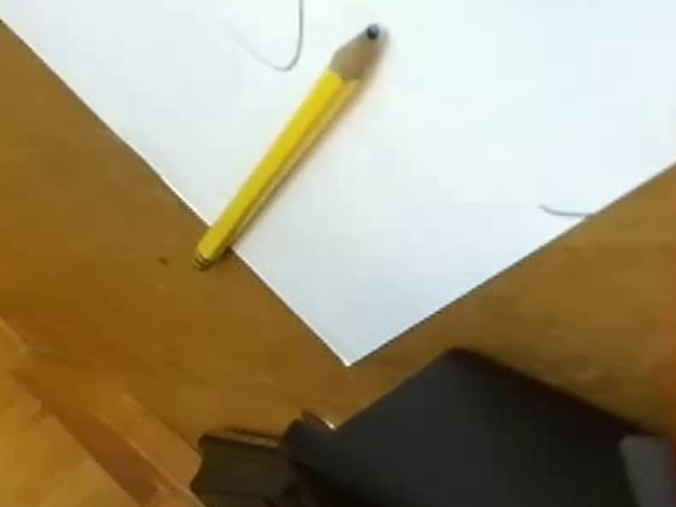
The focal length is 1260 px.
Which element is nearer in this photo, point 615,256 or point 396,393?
point 615,256

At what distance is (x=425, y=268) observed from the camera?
29.9 cm

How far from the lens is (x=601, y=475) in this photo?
0.834 feet

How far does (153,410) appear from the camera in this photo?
2.016 ft

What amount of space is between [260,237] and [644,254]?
5.92 inches

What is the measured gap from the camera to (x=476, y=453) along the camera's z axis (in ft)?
0.883

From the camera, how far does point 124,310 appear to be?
524mm

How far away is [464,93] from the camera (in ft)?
0.776

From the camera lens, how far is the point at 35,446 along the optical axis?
28.22 inches

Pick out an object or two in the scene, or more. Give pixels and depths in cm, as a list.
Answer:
- yellow pencil (290,146): 29.7 cm

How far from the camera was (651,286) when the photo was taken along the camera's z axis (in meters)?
0.237

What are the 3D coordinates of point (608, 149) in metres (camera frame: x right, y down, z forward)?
(0.047, -0.018, 0.217)

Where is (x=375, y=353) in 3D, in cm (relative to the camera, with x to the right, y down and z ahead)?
(1.1, 2.9, 36.2)

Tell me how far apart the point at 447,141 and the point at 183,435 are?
38.4cm

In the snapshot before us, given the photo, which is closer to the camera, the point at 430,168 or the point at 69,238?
the point at 430,168

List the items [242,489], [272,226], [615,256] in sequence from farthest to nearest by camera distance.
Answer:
[242,489] → [272,226] → [615,256]

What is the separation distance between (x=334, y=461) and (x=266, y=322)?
0.450 feet

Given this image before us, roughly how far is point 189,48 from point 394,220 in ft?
0.211
